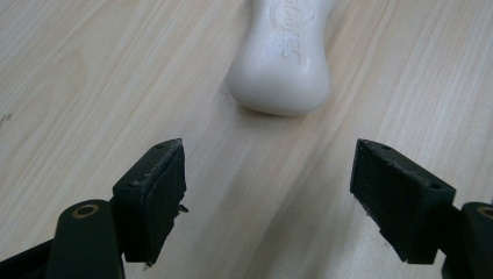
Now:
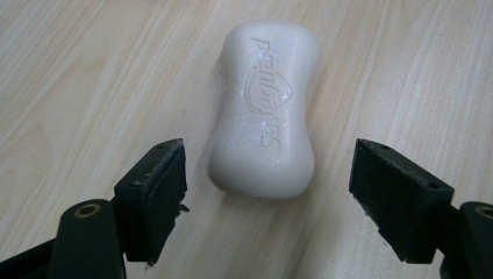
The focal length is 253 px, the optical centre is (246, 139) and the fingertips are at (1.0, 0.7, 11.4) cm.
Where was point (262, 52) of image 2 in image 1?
out of view
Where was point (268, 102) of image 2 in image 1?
[290, 21]
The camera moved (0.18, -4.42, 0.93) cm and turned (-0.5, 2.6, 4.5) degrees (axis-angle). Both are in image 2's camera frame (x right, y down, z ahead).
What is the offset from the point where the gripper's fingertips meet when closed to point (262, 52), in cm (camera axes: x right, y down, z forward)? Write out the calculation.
In image 1: out of view, so can't triangulate
Estimated depth ≈ 12.2 cm
Right of the camera = (x - centre x) · depth / focal length = (262 - 246) · 12.2 / 253 = 0.8 cm
Down from the camera = (y - centre y) · depth / focal length = (52 - 139) · 12.2 / 253 = -4.2 cm
From the fingertips = (right, down, depth) - fingertips = (0.8, -4.2, 12.2) - (1.0, 0.7, 11.4) = (-0.2, -4.9, 0.8) cm
Is that point where the fingertips would close? no
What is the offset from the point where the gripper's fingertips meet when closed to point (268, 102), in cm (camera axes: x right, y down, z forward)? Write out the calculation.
In image 1: (290, 21)
Lens distortion: small
Corrected for the turn = (290, 21) rotated by (0.5, -2.6, -4.5) degrees = (269, 16)
Parallax in y = 16 - 102 = -86 px
Pixels from centre = 16 - 139 = -123 px
Depth = (focal length · move down - pixels from centre · move ahead) / parallax = (253 · (-4.42) - (-123) · 0.93) / (-86) = (-1118.26 - (-114.39)) / (-86) = -1003.87 / (-86) = 11.7 cm
Right of the camera = (x - centre x) · depth / focal length = (268 - 246) · 11.7 / 253 = 1.0 cm
Down from the camera = (y - centre y) · depth / focal length = (102 - 139) · 11.7 / 253 = -1.7 cm
From the fingertips = (right, down, depth) - fingertips = (1.0, -1.7, 11.7) - (1.0, 0.7, 11.4) = (0.0, -2.4, 0.3) cm
Is that point where the fingertips would close? no
